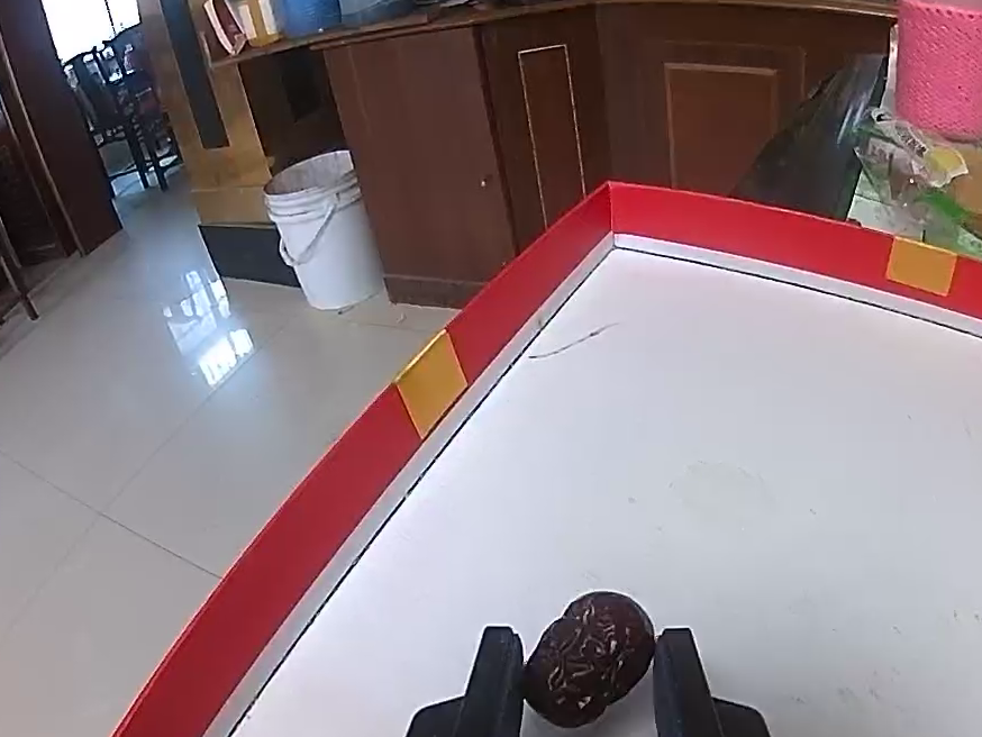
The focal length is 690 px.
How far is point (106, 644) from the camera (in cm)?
106.1
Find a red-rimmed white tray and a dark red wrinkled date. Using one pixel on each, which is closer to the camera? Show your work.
Red-rimmed white tray: pixel (890, 471), depth ≈ 18.0 cm
Dark red wrinkled date: pixel (597, 648), depth ≈ 11.8 cm
Comparison: 11.8 < 18.0
Closer: dark red wrinkled date
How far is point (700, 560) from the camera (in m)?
0.165
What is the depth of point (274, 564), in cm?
14.3
